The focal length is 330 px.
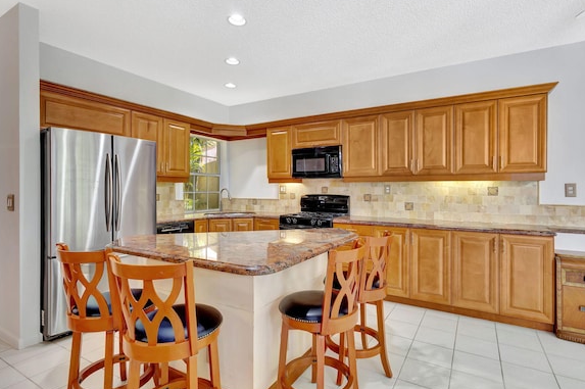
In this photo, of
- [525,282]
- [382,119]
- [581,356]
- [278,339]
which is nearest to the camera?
[278,339]

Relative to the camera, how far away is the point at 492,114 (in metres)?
3.21

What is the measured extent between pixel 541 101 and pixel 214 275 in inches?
131

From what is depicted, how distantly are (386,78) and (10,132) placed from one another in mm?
3873

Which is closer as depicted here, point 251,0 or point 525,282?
point 251,0

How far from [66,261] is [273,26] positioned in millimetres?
2348

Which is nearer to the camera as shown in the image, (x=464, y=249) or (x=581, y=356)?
(x=581, y=356)

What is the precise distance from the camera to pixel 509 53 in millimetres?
3302

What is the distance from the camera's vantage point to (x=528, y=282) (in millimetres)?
2904

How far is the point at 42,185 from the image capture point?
2.80 meters

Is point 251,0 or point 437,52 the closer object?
point 251,0

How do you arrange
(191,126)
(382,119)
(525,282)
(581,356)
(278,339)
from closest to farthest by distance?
(278,339)
(581,356)
(525,282)
(382,119)
(191,126)

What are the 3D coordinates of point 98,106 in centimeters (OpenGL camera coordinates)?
(-206, 94, -351)

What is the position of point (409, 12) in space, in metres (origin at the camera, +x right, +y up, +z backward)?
(0.94, 1.46, -2.55)

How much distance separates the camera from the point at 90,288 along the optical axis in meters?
1.70

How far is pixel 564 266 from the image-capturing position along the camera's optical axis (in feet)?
8.92

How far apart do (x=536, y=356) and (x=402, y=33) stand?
2.87 m

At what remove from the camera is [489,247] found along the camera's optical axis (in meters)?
3.04

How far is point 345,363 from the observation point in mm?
2161

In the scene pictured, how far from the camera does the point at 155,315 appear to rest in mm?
1375

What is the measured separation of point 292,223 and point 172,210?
1764 mm

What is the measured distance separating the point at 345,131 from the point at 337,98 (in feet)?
2.08

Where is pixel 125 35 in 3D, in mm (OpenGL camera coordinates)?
(-1558, 1488, -3052)
